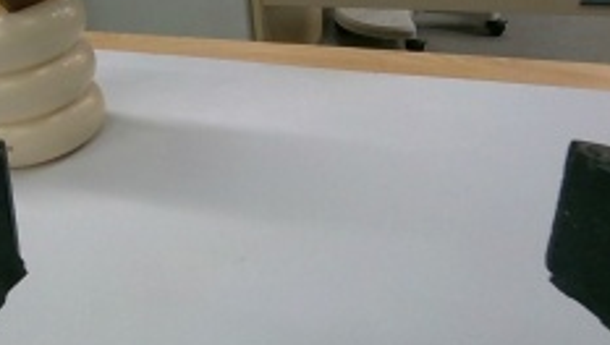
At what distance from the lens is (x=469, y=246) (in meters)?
0.274

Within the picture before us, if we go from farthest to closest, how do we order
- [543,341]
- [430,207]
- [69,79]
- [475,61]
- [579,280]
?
[475,61], [69,79], [430,207], [543,341], [579,280]

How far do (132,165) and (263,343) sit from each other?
0.161 meters

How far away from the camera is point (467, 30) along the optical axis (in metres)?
2.136

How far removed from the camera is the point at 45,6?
0.314m

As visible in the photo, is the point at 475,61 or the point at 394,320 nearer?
the point at 394,320

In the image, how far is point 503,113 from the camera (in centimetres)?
37.9

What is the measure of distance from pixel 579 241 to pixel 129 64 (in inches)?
17.78

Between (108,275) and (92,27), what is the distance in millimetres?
1644

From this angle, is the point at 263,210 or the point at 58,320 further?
the point at 263,210

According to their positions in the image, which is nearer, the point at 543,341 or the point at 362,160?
the point at 543,341

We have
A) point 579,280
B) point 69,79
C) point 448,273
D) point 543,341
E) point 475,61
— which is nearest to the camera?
point 579,280

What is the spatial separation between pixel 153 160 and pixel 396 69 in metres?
0.241

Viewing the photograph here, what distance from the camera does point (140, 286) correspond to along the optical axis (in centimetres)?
25.8

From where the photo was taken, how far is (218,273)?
10.37 inches

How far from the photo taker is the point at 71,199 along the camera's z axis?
315 millimetres

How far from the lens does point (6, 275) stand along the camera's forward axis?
8.5 centimetres

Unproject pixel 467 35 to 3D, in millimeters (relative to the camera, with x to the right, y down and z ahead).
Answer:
(572, -494, 2087)

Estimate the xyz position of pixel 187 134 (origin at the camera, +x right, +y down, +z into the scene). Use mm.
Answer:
(-79, -25, 374)

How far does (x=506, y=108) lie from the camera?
1.256ft

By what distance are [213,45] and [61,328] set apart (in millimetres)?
387

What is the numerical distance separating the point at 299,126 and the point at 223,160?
60 mm

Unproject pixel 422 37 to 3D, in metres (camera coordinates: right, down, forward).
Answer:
(0.413, -0.483, 2.066)
